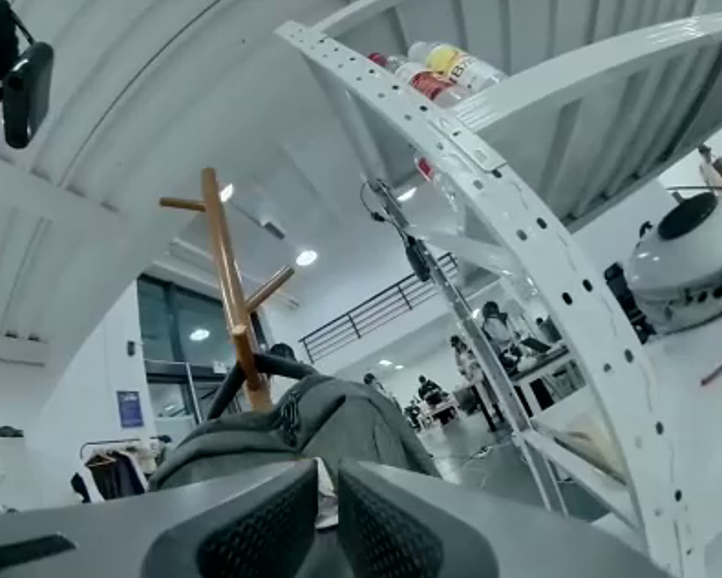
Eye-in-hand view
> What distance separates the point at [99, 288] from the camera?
158.1 cm
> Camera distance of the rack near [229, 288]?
37.0 cm
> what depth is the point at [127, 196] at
133.7 cm
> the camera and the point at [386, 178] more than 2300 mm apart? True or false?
false
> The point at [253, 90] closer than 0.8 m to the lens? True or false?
false
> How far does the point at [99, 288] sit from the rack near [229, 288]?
216.6 cm
